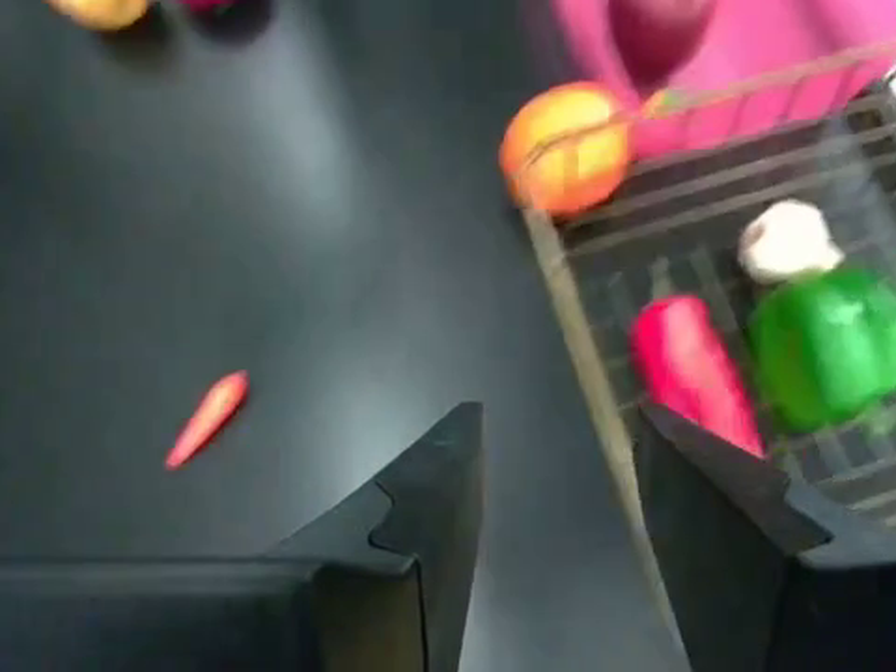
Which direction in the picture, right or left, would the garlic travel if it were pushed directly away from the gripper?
right
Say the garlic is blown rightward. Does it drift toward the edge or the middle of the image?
the edge
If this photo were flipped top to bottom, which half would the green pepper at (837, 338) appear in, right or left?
right
